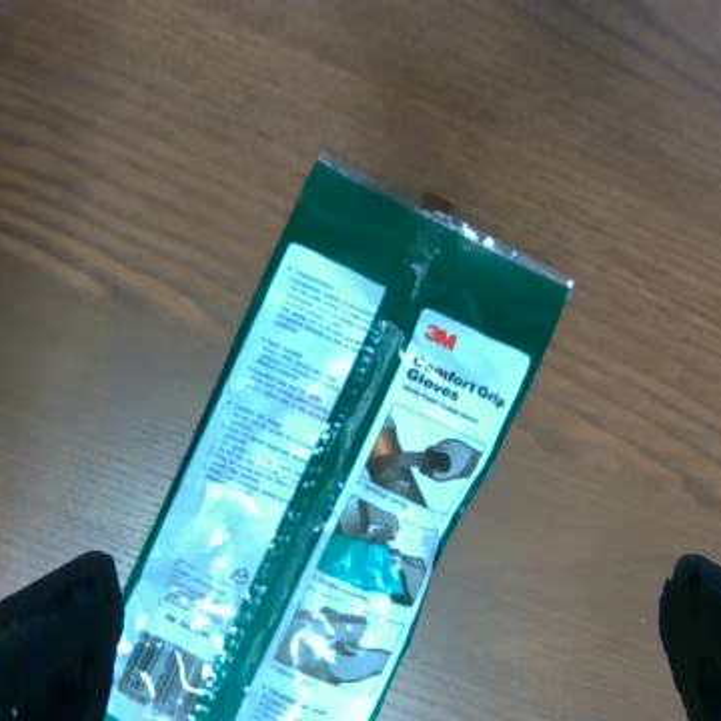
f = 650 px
<question>Tell me the distance from the camera to the package at column 379, row 369. I need it in centimetres. Roughly is fine. Don't use digits.</question>
<answer>thirty-one centimetres</answer>
